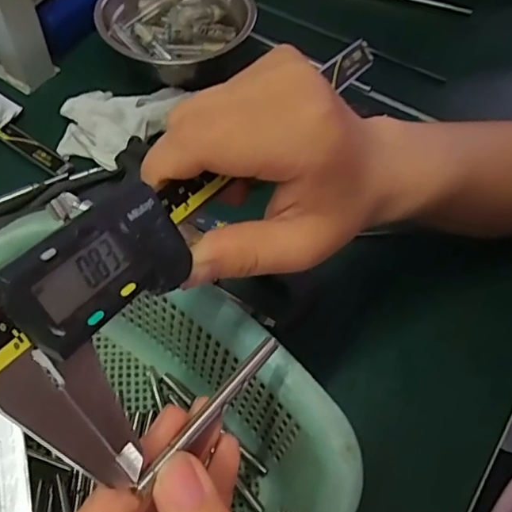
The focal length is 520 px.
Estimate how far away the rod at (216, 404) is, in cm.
18.3
